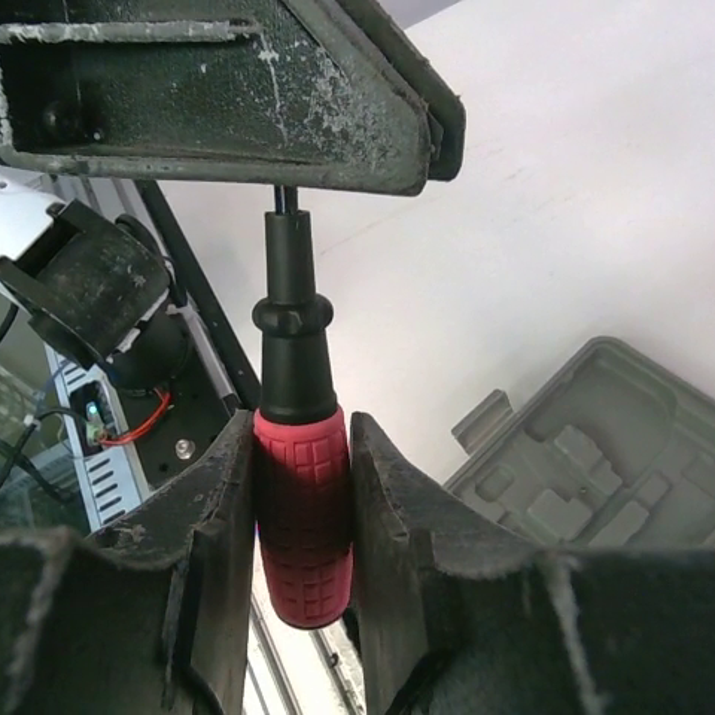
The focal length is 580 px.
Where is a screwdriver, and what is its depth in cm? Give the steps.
Pixel: (303, 490)
Endpoints: (260, 409), (337, 405)
Span in the image = √((337 - 260)² + (409 - 405)²) = 77 px
Actual span ≈ 1.6 cm
Depth = focal length × actual span / span in the image = 580 × 1.6 / 77 = 12.1 cm
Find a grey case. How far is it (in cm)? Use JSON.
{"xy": [621, 458], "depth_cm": 34.0}
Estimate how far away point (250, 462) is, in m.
0.116
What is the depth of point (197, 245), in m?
0.520
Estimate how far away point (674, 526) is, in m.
0.315
